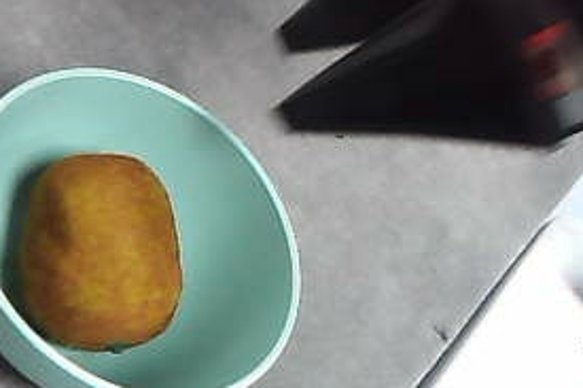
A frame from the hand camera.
From this vantage point, how far off is the bowl (inches)? Round it. Leave out the unit. 14
The yellow-brown fruit is how far from the camera (inches)? Round it. Leave out the unit. 12
Any idea how wide the yellow-brown fruit is (inches)? Round it. Leave out the unit. 2
